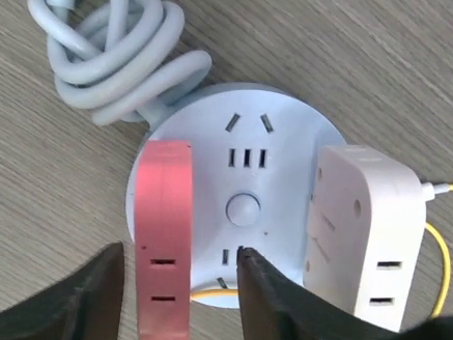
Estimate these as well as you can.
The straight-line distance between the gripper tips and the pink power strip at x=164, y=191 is 4 centimeters.
